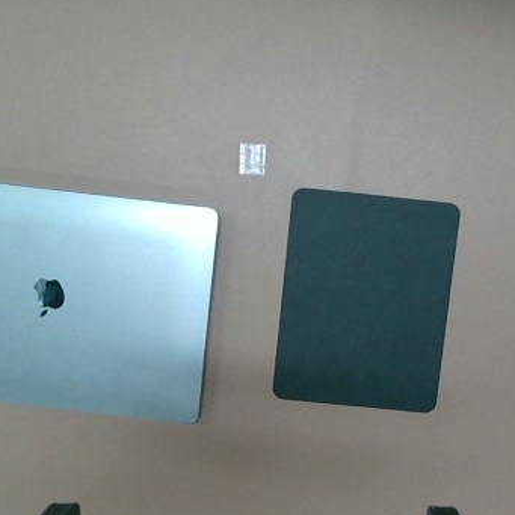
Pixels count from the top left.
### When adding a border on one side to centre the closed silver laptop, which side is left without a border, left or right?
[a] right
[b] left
[a]

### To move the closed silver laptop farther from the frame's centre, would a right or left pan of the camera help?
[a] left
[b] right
[b]

